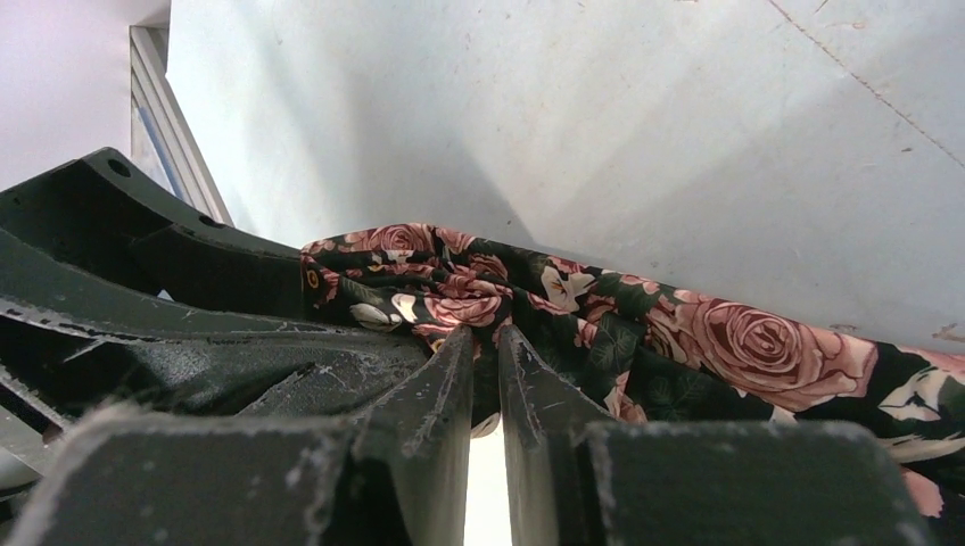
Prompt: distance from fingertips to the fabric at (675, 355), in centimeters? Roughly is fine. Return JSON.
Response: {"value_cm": 6}

